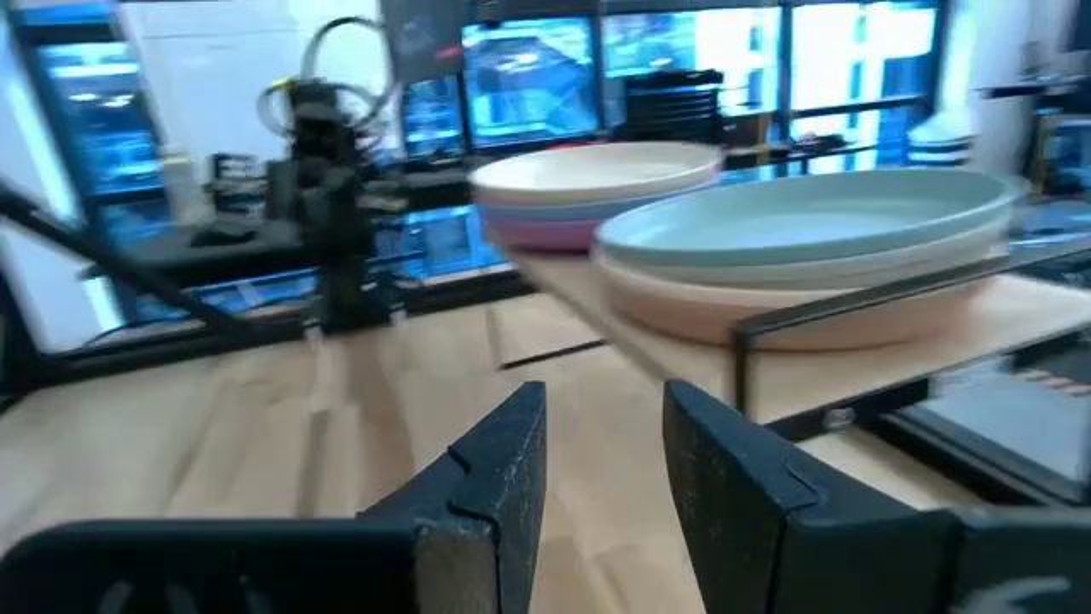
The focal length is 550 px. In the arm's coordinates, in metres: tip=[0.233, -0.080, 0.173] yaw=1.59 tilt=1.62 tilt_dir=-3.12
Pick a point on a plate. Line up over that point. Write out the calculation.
Plate: pixel (849, 214)
Spot straight below the gripper: below the image
Error right in the image ≈ 0.159 m
Error up in the image ≈ 0.227 m
Image right, in the arm's axes = (cos(yaw), sin(yaw)) = (cos(1.59), sin(1.59)) = (-0.019, 1.000)
Image up, in the arm's axes = (-sin(yaw), cos(yaw)) = (-1.000, -0.019)
Move = error right × image right + error up × image up = 0.159 × (-0.019, 1.000) + 0.227 × (-1.000, -0.019) = (-0.230, 0.155) m
Goal = tip + move = (0.233, -0.080) + (-0.230, 0.155) = (0.003, 0.075) m
Length of the move = √((-0.230)² + 0.155²) = 0.277 m
Lined up before the move (within 0.02 m)? 0.277 ≥ 0.02, so no
